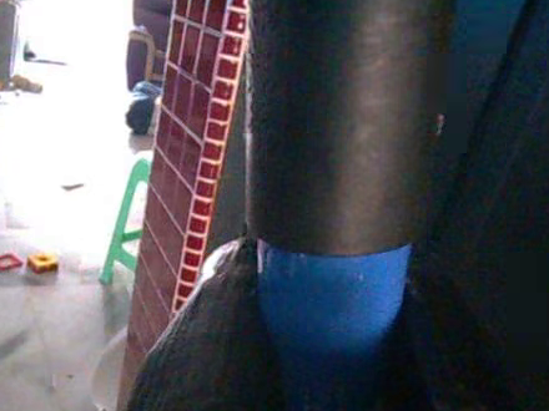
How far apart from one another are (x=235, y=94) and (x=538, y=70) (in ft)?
0.828

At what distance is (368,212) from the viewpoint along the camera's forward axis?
61 mm

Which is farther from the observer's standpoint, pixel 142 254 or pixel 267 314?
pixel 142 254

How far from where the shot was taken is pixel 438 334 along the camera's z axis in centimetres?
6.3

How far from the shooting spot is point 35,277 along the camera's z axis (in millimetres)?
1404

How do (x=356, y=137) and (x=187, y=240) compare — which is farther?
(x=187, y=240)

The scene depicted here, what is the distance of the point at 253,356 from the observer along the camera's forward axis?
0.063 meters

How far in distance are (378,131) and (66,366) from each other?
1228 millimetres

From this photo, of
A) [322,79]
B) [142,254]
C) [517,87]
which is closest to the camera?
[322,79]

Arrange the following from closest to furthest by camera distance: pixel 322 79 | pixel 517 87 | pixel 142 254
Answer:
1. pixel 322 79
2. pixel 517 87
3. pixel 142 254

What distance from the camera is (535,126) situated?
0.432 meters

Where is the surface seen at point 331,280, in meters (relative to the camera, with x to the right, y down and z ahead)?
(0.007, 0.009, 0.061)

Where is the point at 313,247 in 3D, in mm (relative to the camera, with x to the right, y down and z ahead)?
(5, 5, 61)

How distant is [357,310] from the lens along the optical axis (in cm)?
6.5

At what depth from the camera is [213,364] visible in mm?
60

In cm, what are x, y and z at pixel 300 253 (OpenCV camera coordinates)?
(0.3, 0.6, 6.1)

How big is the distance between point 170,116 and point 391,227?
1.632ft

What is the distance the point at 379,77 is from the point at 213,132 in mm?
394

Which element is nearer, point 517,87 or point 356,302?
point 356,302

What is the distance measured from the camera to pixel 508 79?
43.6 cm

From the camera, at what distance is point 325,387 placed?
67mm

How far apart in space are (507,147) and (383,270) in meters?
0.428
